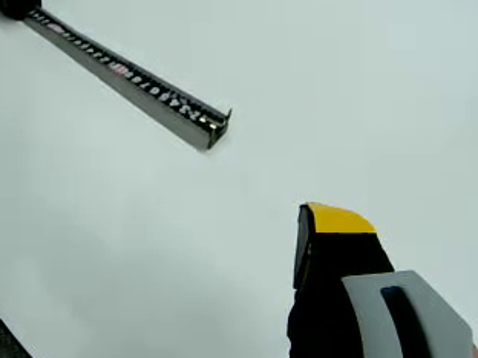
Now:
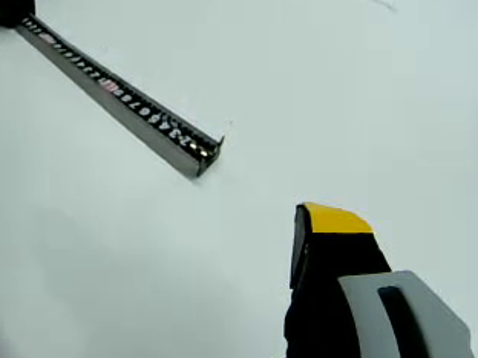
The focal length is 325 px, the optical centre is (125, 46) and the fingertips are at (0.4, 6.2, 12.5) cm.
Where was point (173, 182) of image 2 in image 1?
[183, 156]
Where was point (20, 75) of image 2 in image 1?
[28, 65]
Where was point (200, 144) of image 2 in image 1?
[209, 118]
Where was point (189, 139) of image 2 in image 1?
[198, 114]
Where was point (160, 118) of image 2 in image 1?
[169, 96]
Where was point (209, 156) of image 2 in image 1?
[218, 129]
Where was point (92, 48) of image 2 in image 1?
[100, 36]
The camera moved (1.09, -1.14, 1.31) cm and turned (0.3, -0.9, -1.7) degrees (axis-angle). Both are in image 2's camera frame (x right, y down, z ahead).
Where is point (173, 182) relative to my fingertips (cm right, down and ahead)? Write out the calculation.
Same point in image 1: (183, 156)
Lens distortion: too large to triangulate
Depth by eye ≈ 19.7 cm
Right of the camera ≈ 3.1 cm
Down from the camera ≈ 8.9 cm
From the fingertips = (right, down, depth) − fingertips = (3.1, 8.9, 19.7) − (0.4, 6.2, 12.5) = (2.7, 2.7, 7.2) cm
Between the fingers? no
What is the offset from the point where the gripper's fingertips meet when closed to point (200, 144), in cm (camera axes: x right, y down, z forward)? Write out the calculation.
Same point in image 1: (209, 118)
Lens distortion: too large to triangulate
Depth by eye ≈ 20.6 cm
Right of the camera ≈ 5.0 cm
Down from the camera ≈ 6.5 cm
From the fingertips = (right, down, depth) − fingertips = (5.0, 6.5, 20.6) − (0.4, 6.2, 12.5) = (4.6, 0.3, 8.1) cm
Between the fingers? no
